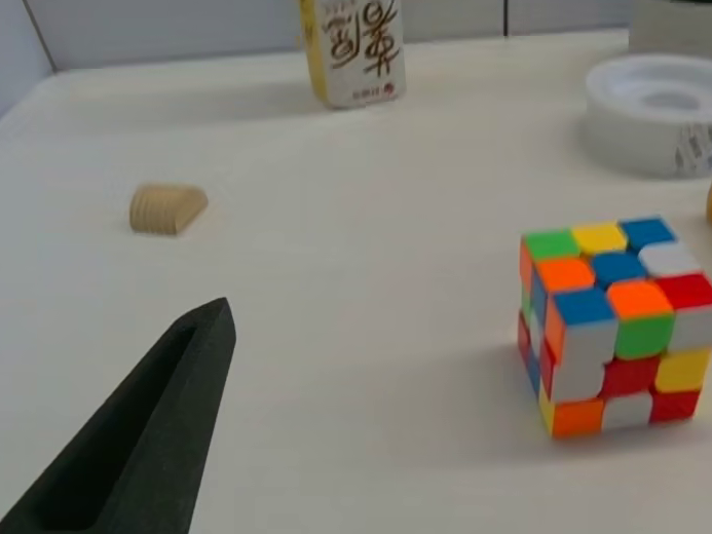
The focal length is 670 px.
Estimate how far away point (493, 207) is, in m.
0.372
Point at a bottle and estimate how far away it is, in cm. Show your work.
Pixel: (351, 17)
Endpoints: (303, 40), (402, 34)
Size in pixels = √((402 - 303)² + (40 - 34)²) = 99 px
Actual size ≈ 7.0 cm
Depth = focal length · actual size / size in pixels = 670 · 7.0 / 99 = 47.4 cm
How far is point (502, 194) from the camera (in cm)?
38.1
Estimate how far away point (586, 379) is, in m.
0.225
